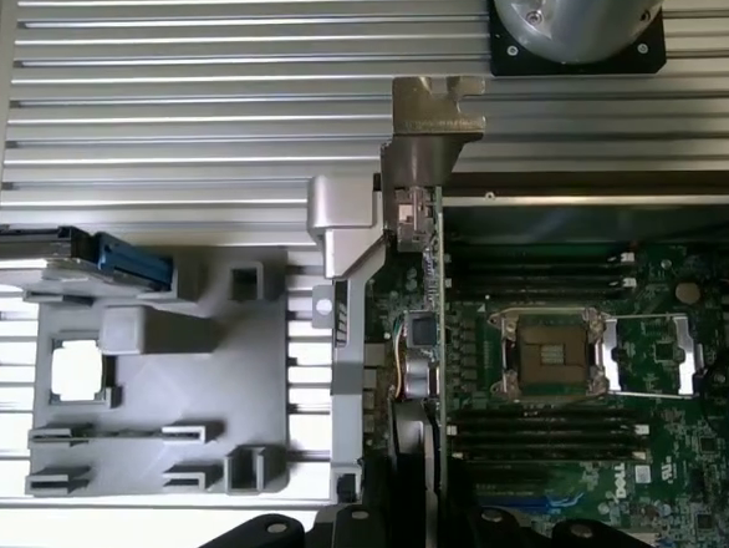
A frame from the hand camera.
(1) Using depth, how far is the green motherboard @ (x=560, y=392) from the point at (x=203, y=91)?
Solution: 41.8 cm
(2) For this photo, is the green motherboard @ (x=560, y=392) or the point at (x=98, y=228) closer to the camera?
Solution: the green motherboard @ (x=560, y=392)
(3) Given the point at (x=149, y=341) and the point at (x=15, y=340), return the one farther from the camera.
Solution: the point at (x=15, y=340)
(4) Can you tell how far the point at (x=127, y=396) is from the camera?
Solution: 42.1 cm
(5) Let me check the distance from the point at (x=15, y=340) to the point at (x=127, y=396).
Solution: 12.0 cm
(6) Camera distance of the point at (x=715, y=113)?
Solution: 44.1 cm
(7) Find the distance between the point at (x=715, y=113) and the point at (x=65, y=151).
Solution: 60.4 cm
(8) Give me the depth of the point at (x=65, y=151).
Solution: 46.3 cm
